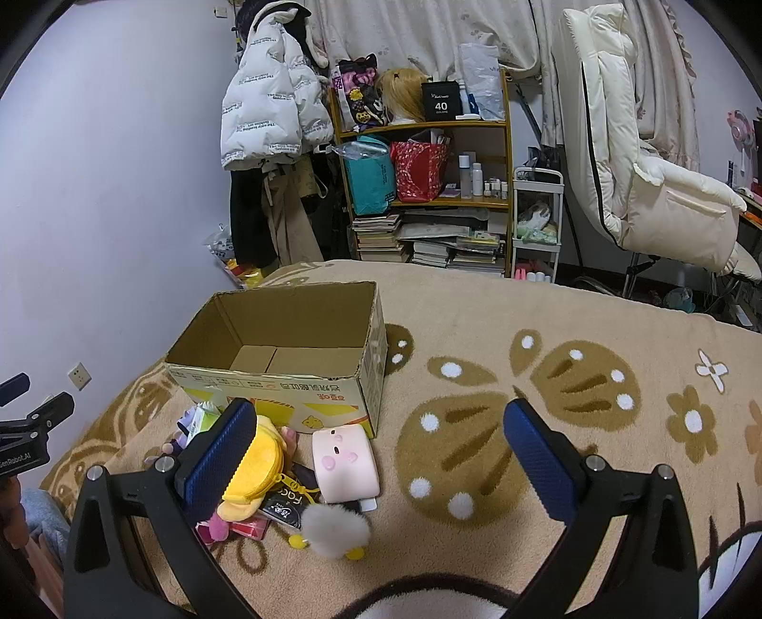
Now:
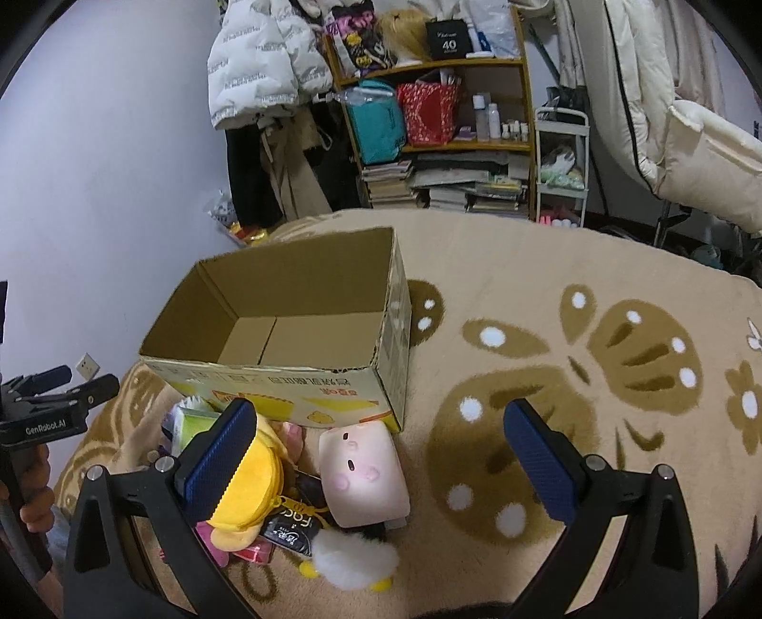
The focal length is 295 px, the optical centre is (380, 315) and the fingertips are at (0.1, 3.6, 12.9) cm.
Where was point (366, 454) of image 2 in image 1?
[348, 444]
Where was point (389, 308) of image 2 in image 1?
[369, 345]
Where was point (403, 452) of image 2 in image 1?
[376, 453]
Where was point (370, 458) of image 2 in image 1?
[352, 447]
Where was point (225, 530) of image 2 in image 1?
[232, 502]
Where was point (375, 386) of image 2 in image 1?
[357, 393]
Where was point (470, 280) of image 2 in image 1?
[437, 325]
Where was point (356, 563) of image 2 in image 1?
[337, 529]
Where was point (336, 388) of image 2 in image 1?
[329, 393]
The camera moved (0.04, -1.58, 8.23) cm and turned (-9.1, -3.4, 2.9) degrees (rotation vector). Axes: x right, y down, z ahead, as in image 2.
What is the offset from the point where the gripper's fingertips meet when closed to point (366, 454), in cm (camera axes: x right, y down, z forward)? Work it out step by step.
Same point in image 1: (348, 444)
Lens distortion: small
Without the rotation = (348, 444) rotated by (9.1, 3.4, -2.9) degrees = (372, 392)
Shift in y = 392 - 454 = -62 px
Pixels from centre = 392 - 315 = 77 px
Depth = (focal length * move down - pixels from centre * move ahead) / shift = (295 * (-1.58) - 77 * 8.23) / (-62) = (-466.1 - 633.71) / (-62) = -1099.81 / (-62) = 17.7 cm
Right of the camera ~ -0.9 cm
Down from the camera ~ 9.0 cm
From the fingertips = (right, down, depth) - fingertips = (-0.9, 9.0, 17.7) - (0.1, 3.6, 12.9) = (-1.0, 5.4, 4.8) cm
If I closed now, would that point be between the fingertips? no
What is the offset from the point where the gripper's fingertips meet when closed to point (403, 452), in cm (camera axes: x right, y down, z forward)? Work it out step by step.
Same point in image 1: (376, 453)
Lens distortion: small
Without the rotation = (376, 453) rotated by (9.1, 3.4, -2.9) degrees = (399, 399)
Shift in y = 399 - 452 = -53 px
Pixels from centre = 399 - 315 = 84 px
Depth = (focal length * move down - pixels from centre * move ahead) / shift = (295 * (-1.58) - 84 * 8.23) / (-53) = (-466.1 - 691.32) / (-53) = -1157.42 / (-53) = 21.8 cm
Right of the camera ~ 1.9 cm
Down from the camera ~ 11.0 cm
From the fingertips = (right, down, depth) - fingertips = (1.9, 11.0, 21.8) - (0.1, 3.6, 12.9) = (1.8, 7.4, 8.9) cm
If I closed now, would that point be between the fingertips? no
